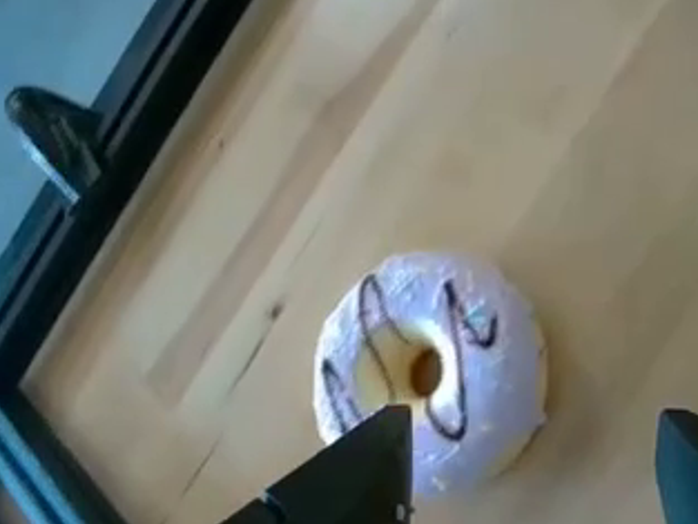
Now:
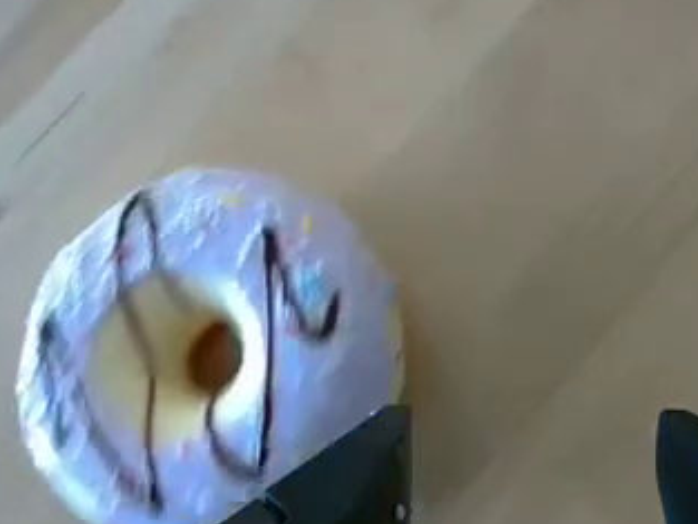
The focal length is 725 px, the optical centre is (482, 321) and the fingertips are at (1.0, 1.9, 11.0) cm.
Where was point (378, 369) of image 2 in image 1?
[527, 361]
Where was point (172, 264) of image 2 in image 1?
[394, 315]
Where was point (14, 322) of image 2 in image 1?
[301, 372]
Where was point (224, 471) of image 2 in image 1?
[442, 438]
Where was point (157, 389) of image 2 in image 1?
[395, 395]
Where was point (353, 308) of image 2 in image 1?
[506, 324]
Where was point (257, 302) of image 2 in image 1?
[447, 330]
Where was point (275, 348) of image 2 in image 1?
[461, 358]
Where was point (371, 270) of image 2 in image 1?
[516, 299]
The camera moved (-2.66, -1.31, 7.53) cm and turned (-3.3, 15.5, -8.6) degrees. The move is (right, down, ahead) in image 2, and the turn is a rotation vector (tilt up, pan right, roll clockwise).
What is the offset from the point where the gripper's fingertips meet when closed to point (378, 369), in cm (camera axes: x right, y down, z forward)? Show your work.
Match in image 1: (527, 361)
Lens distortion: small
Corrected for the turn = (527, 361) rotated by (3.3, -15.5, 8.6) degrees = (326, 311)
Shift in y = 311 - 369 = -58 px
Pixels from centre = 311 - 321 = -10 px
Depth = (focal length * move down - pixels from centre * move ahead) / shift = (725 * (-1.31) - (-10) * 7.53) / (-58) = (-949.75 - (-75.3)) / (-58) = -874.45 / (-58) = 15.1 cm
Right of the camera = (x - centre x) * depth / focal length = (378 - 482) * 15.1 / 725 = -2.2 cm
Down from the camera = (y - centre y) * depth / focal length = (369 - 321) * 15.1 / 725 = 1.0 cm
Offset = (right, down, depth) - fingertips = (-2.2, 1.0, 15.1) - (1.0, 1.9, 11.0) = (-3.2, -0.9, 4.1) cm
Would the fingertips close on that exact spot? no
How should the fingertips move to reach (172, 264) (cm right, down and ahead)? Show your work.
Match in image 1: (394, 315)
Lens distortion: small
Corrected for the turn = (394, 315) rotated by (3.3, -15.5, 8.6) degrees = (188, 241)
Shift in y = 241 - 264 = -23 px
Pixels from centre = 241 - 321 = -80 px
Depth = (focal length * move down - pixels from centre * move ahead) / shift = (725 * (-1.31) - (-80) * 7.53) / (-23) = (-949.75 - (-602.4)) / (-23) = -347.35 / (-23) = 15.1 cm
Right of the camera = (x - centre x) * depth / focal length = (172 - 482) * 15.1 / 725 = -6.5 cm
Down from the camera = (y - centre y) * depth / focal length = (264 - 321) * 15.1 / 725 = -1.2 cm
Offset = (right, down, depth) - fingertips = (-6.5, -1.2, 15.1) - (1.0, 1.9, 11.0) = (-7.5, -3.1, 4.1) cm
Would the fingertips close on that exact spot? no
